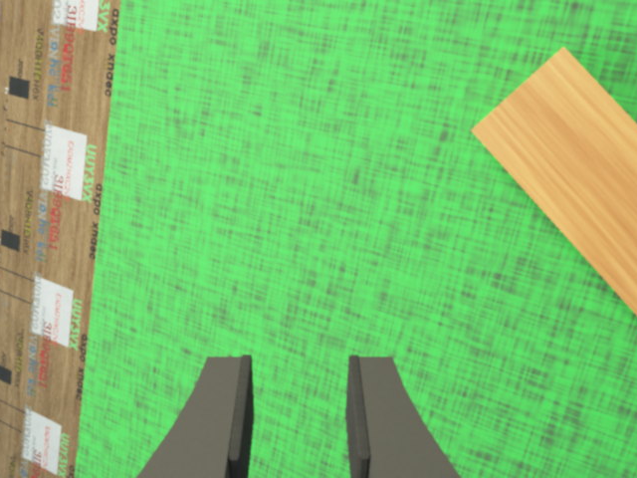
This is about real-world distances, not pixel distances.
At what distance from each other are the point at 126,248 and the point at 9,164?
1353mm

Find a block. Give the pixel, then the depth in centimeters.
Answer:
[623,207], 19.5 centimeters

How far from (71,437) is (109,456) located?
4.539 feet

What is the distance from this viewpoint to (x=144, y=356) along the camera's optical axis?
31.4 centimetres

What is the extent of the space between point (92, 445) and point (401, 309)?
0.684ft

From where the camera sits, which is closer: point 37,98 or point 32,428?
point 37,98

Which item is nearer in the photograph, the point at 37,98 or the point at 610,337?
the point at 610,337

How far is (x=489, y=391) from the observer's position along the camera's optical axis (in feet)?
0.800

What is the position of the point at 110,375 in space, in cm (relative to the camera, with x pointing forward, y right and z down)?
(32.7, -11.4, 7.5)

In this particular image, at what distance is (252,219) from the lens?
274 mm

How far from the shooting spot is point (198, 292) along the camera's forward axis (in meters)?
0.293

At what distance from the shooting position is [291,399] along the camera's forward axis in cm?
28.3

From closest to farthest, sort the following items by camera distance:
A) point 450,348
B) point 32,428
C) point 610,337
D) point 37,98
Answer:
1. point 610,337
2. point 450,348
3. point 37,98
4. point 32,428

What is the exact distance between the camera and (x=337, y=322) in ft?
0.872

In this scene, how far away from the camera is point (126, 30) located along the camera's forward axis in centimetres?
28.3

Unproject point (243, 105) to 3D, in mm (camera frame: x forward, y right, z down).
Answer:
(266, -34, -60)

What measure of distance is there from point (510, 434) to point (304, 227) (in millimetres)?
123

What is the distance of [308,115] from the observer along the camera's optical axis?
25.4 cm
